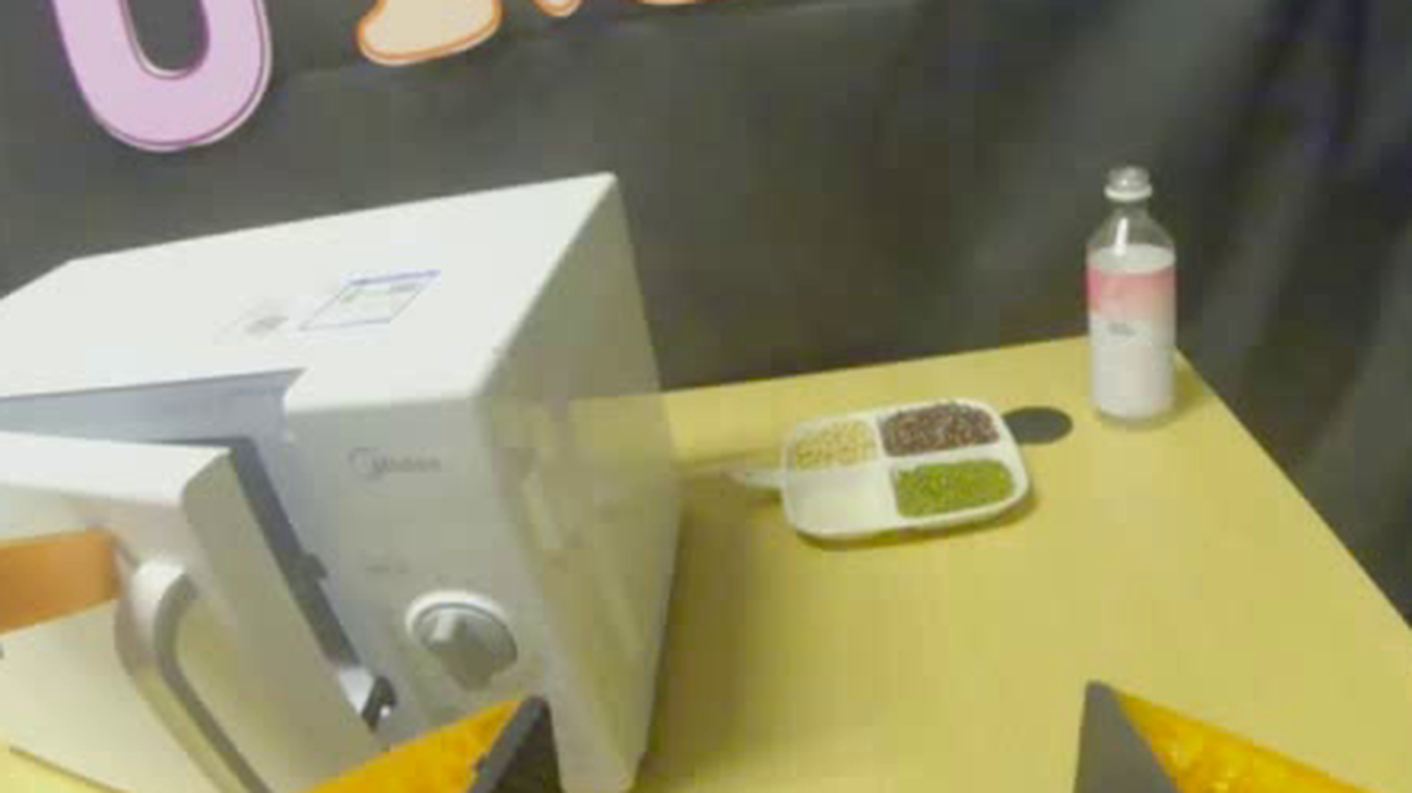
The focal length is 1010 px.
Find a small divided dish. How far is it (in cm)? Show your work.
Position in the image: (909, 464)
Opposite edges: (774, 492), (1022, 453)
Apparent size = sqrt((1022 - 774)^2 + (492 - 453)^2) = 251 px
True size ≈ 16.2 cm
Distance from the camera = focal length * true size / apparent size = 1010 * 16.2 / 251 = 65.2 cm
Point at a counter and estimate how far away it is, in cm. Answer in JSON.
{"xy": [956, 651], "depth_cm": 47.8}
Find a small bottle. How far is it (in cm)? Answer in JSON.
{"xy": [1134, 296], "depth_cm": 62.0}
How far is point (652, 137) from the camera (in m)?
0.74
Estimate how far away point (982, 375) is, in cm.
76.5
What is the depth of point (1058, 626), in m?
0.48
